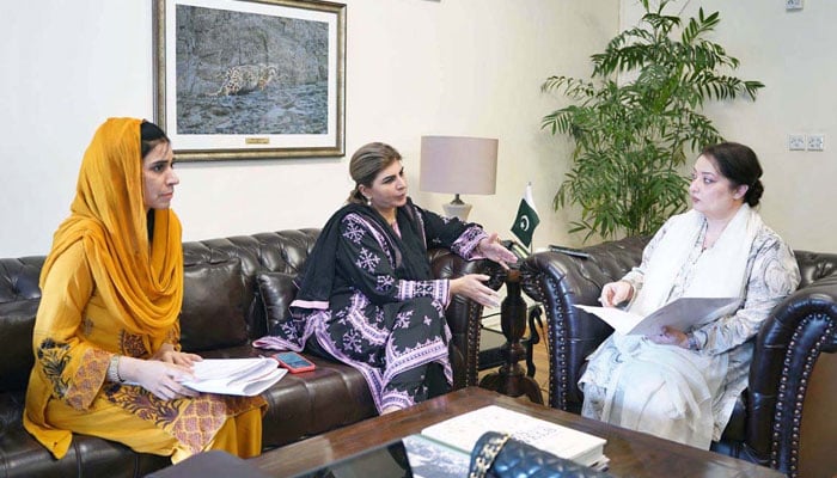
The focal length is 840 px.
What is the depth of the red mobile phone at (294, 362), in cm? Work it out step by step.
Edge pixels: (272, 355), (316, 368)
True size across the view ≈ 15.4 cm
Apparent size = sqrt((316 - 272)^2 + (368 - 355)^2) = 46 px
Depth = focal length * true size / apparent size = 840 * 15.4 / 46 = 281.2 cm
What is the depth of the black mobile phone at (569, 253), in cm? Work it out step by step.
Edge pixels: (548, 246), (591, 256)
True size across the view ≈ 16.4 cm
Apparent size = sqrt((591 - 548)^2 + (256 - 246)^2) = 44 px
Depth = focal length * true size / apparent size = 840 * 16.4 / 44 = 313.1 cm
